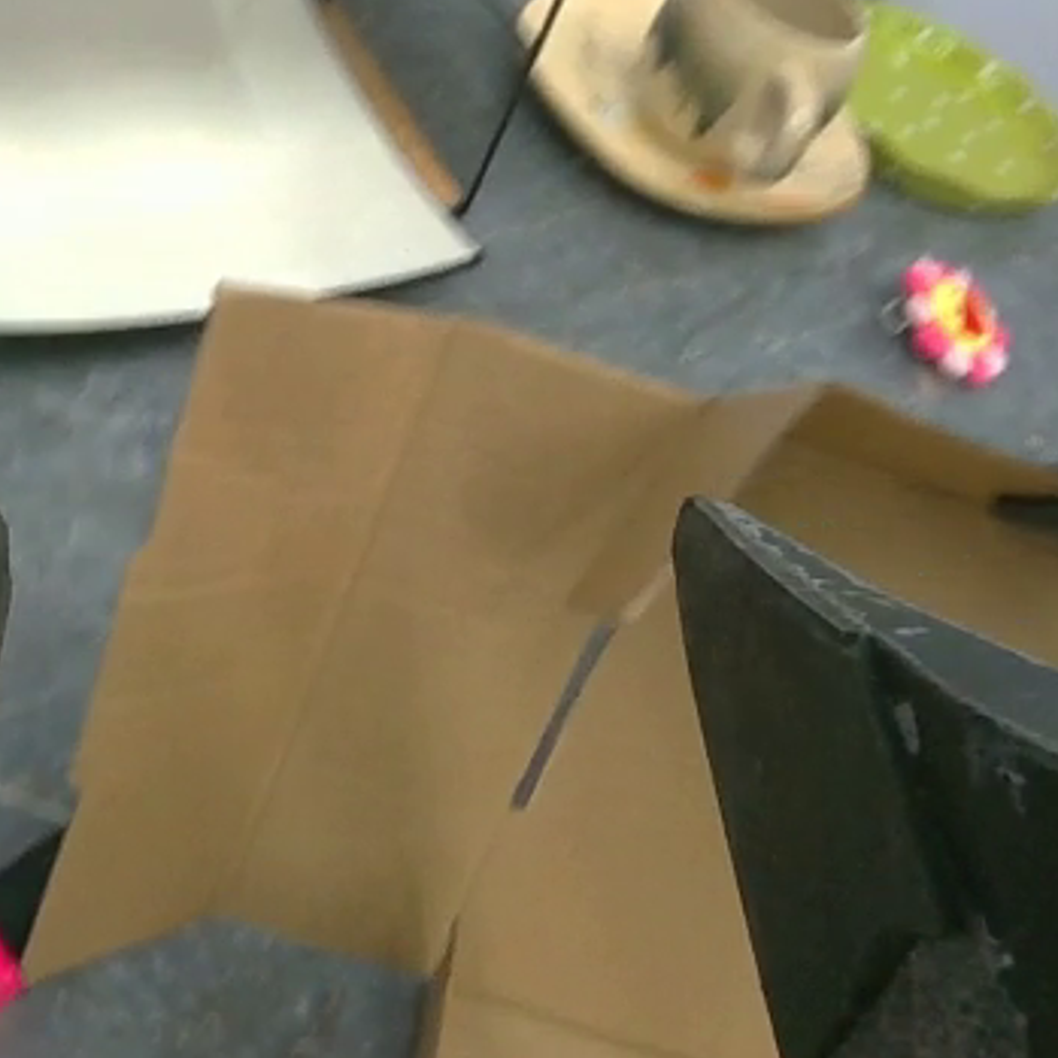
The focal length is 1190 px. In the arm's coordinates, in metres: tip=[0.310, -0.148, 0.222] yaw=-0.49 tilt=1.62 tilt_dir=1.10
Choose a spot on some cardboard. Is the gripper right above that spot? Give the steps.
Cardboard: at (419, 504)
Where the gripper would land: (134, 1006)
Gap right in the image ≈ 0.039 m
Gap up in the image ≈ 0.075 m
Image right, in the arm's axes = (cos(yaw), sin(yaw)) = (cos(-0.49), sin(-0.49)) = (0.882, -0.471)
Image up, in the arm's axes = (-sin(yaw), cos(yaw)) = (0.471, 0.882)
Move = gap right · image right + gap up · image up = 0.039 · (0.882, -0.471) + 0.075 · (0.471, 0.882) = (0.070, 0.048) m
Target = tip + move = (0.310, -0.148) + (0.070, 0.048) = (0.380, -0.100) m
Distance to move = √(0.070² + 0.048²) = 0.085 m
Lined up (within 0.02 m)? 0.085 ≥ 0.02, so no
